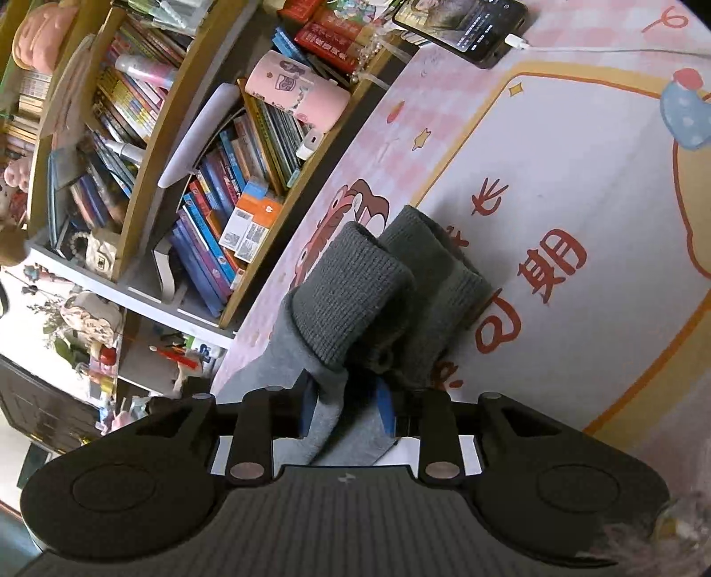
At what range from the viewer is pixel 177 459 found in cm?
5.5

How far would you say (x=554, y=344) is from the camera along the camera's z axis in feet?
0.321

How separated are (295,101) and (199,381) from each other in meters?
0.759

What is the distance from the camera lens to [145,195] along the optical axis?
22.72 inches

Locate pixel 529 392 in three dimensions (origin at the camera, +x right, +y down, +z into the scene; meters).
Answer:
(0.065, 0.034, 0.100)

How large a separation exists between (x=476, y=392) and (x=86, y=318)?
0.871 metres

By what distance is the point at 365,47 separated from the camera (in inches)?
18.86

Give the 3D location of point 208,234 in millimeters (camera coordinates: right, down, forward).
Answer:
(-292, -133, 671)

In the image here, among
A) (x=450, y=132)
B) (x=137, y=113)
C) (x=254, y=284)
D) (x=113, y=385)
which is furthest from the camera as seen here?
(x=113, y=385)

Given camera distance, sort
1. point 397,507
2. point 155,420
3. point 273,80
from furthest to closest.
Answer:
1. point 273,80
2. point 155,420
3. point 397,507

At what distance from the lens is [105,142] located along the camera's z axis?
502 millimetres

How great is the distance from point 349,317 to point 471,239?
0.084 metres

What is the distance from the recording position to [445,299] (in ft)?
0.443

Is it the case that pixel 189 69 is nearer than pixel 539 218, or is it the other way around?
pixel 539 218

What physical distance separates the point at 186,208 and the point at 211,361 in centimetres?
46.6

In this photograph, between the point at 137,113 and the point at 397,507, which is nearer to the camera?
the point at 397,507

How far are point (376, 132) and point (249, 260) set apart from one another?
0.374 m

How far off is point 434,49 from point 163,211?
26.02 inches

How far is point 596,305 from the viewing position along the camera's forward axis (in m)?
0.087

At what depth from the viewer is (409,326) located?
131mm

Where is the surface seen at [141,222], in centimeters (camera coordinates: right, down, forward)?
(-45.6, -16.6, 63.9)

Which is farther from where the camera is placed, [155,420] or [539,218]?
[539,218]

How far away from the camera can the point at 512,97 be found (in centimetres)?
16.7
